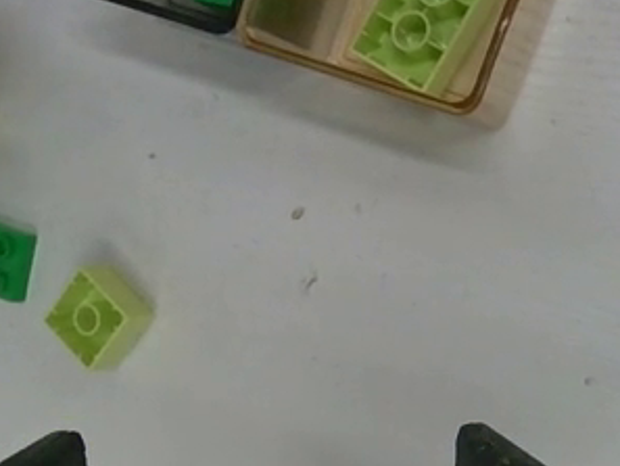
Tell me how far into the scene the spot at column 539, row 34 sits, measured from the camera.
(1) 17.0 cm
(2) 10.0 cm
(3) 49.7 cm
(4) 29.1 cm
4
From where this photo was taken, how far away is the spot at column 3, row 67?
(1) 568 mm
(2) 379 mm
2
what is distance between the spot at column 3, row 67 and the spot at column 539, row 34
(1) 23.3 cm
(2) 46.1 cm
1
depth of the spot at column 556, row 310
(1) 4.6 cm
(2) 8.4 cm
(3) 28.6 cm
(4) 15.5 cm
3
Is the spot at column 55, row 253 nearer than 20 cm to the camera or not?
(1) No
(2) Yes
1
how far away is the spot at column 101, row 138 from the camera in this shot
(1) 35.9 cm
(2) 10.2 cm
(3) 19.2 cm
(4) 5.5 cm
1
